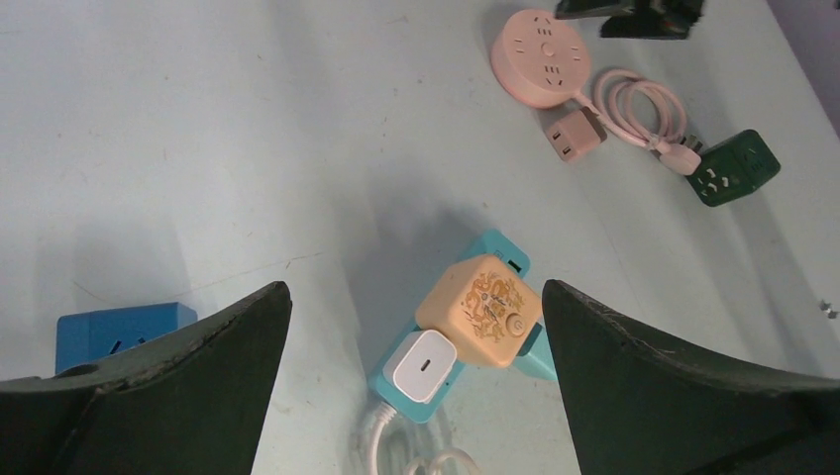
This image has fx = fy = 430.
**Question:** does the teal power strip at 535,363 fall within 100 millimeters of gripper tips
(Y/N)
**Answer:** N

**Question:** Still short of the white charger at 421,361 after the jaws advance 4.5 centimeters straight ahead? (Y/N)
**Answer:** N

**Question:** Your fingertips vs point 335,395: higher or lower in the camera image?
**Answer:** higher

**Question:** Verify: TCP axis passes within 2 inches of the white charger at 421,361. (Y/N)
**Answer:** N

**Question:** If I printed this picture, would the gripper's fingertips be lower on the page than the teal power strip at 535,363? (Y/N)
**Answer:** N

